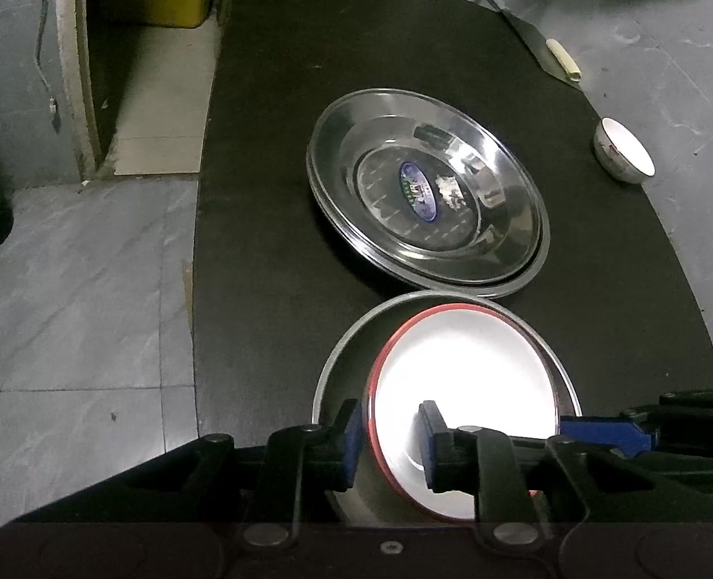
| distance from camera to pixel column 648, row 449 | 13.1 cm. |
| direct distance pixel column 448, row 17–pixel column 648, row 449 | 55.0 cm. |
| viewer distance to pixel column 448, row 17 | 47.6 cm. |
